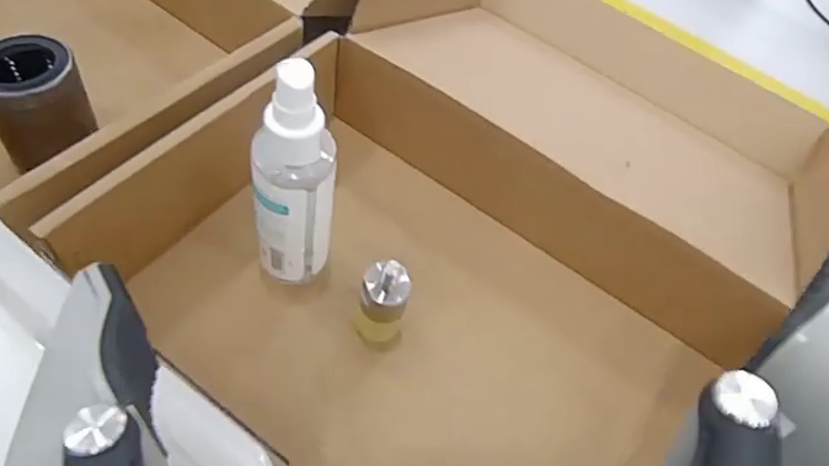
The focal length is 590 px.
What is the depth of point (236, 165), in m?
0.353
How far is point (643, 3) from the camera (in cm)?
182.4
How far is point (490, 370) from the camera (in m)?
0.330
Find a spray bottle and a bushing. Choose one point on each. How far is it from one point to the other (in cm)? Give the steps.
Spray bottle: pixel (293, 181), depth ~ 26.8 cm
Bushing: pixel (26, 96), depth ~ 29.7 cm
Offset in the image plane ~ 15.2 cm
Depth offset = 29.7 - 26.8 = 2.9 cm
Total distance = sqrt(offset in the image plane**2 + depth offset**2) = sqrt(15.2**2 + 2.9**2) = 15.5 cm
